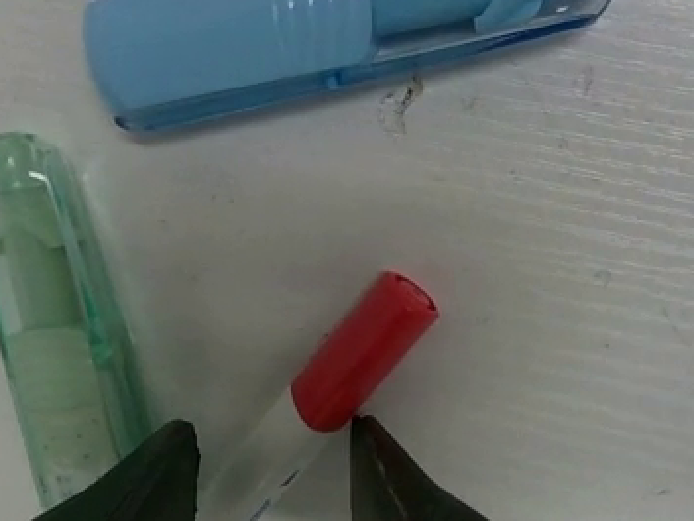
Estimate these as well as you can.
**Question:** From the camera's view, which of left or right makes the statement 'the red-capped marker at pixel (396, 309) lies to the ___ of the blue marker at pixel (264, 22)' untrue?
**Answer:** left

**Question:** Which way in the image should the red-capped marker at pixel (396, 309) be dragged so it ends up nearer the blue marker at pixel (264, 22), left or right?
**Answer:** left

